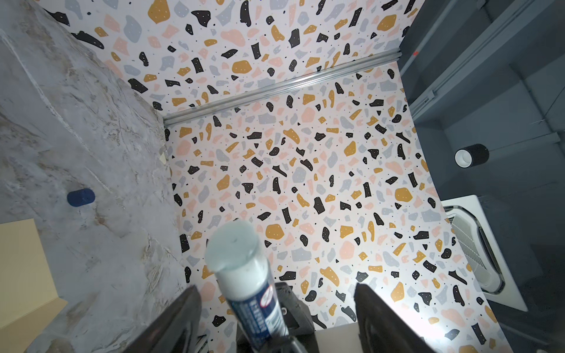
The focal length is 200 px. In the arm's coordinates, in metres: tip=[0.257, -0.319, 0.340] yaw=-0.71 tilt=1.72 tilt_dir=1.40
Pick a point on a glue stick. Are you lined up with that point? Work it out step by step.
Glue stick: at (262, 311)
Going straight down, the gripper lands at: (264, 304)
Offset right in the image ≈ 0.004 m
Offset up in the image ≈ 0.002 m
Image right, in the arm's axes = (cos(yaw), sin(yaw)) = (cos(-0.71), sin(-0.71)) = (0.758, -0.652)
Image up, in the arm's axes = (-sin(yaw), cos(yaw)) = (0.652, 0.758)
Move = offset right * image right + offset up * image up = 0.004 * (0.758, -0.652) + 0.002 * (0.652, 0.758) = (0.004, -0.001) m
Goal = tip + move = (0.257, -0.319) + (0.004, -0.001) = (0.261, -0.320) m
Length of the move = sqrt(0.004^2 + (-0.001)^2) = 0.004 m
Lined up (within 0.02 m)? 0.004 < 0.02, so yes
